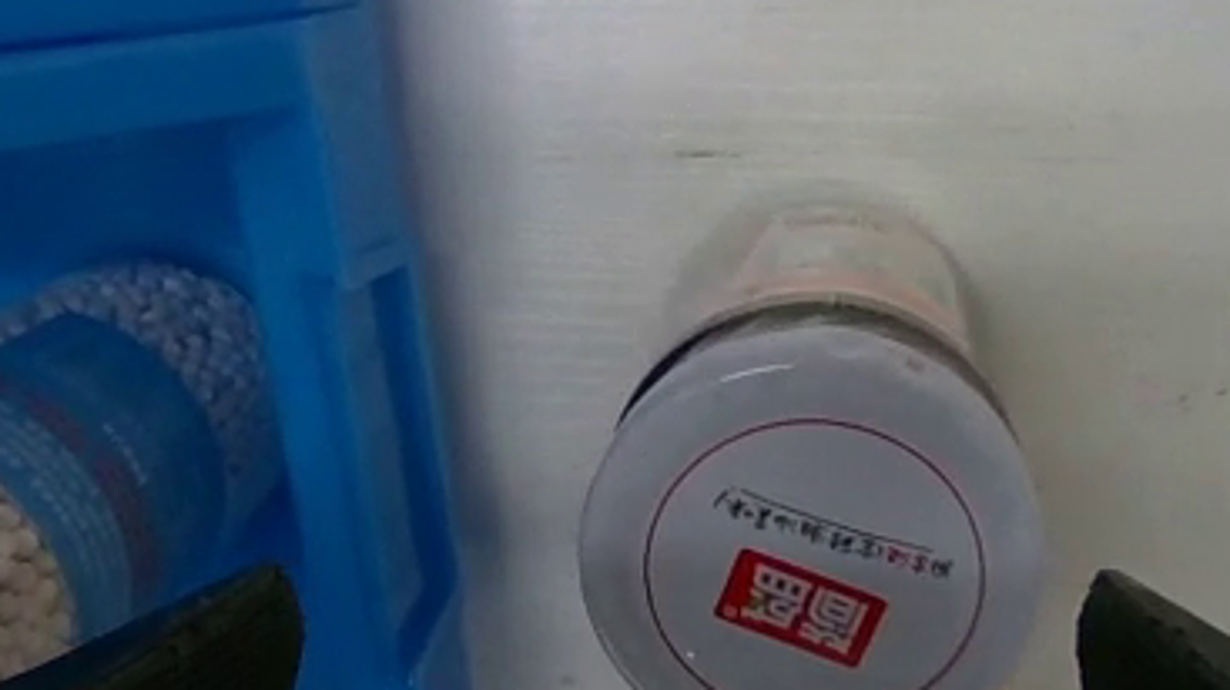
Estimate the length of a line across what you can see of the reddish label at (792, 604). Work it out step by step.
True size: about 2.0 cm
Edge pixels: (730, 581), (874, 636)
Apparent size = sqrt((874 - 730)^2 + (636 - 581)^2) = 154 px
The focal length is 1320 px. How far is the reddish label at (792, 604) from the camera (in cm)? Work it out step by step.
Depth = focal length * true size / apparent size = 1320 * 2.0 / 154 = 17.1 cm
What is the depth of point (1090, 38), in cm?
23.3
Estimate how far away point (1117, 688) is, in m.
0.133
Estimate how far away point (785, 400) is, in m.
0.163
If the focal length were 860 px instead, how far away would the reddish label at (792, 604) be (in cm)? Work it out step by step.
Depth = focal length * true size / apparent size = 860 * 2.0 / 154 = 11.2 cm
